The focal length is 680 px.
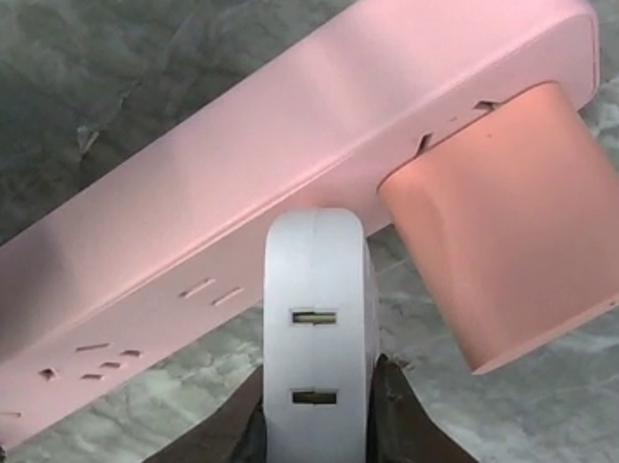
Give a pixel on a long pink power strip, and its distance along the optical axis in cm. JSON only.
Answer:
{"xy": [184, 221], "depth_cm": 13.4}

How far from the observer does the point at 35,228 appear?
0.149 meters

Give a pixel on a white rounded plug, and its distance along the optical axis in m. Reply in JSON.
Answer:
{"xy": [319, 292], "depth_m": 0.113}

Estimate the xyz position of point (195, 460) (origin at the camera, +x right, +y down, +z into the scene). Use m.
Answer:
(-0.015, 0.030, 0.087)

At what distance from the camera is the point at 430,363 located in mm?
191

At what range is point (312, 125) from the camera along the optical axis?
0.417 feet

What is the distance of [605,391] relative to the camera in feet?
0.619

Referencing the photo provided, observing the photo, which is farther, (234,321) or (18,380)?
(234,321)

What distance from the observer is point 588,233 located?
0.116 meters

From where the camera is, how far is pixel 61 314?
14.1 cm

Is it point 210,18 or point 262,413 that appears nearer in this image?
point 262,413

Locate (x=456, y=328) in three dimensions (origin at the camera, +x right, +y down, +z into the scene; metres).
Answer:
(0.027, 0.018, 0.123)

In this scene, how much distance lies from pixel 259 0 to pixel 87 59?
0.045 m

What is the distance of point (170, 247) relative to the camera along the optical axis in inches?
5.28

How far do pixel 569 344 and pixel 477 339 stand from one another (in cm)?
7.9

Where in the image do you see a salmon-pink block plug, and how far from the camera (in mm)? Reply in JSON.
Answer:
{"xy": [522, 248], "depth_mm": 120}

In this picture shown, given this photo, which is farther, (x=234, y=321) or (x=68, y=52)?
(x=234, y=321)

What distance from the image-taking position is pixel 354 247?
0.115 meters

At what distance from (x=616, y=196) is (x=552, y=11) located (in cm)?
3.3

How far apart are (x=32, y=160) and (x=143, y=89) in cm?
3.6
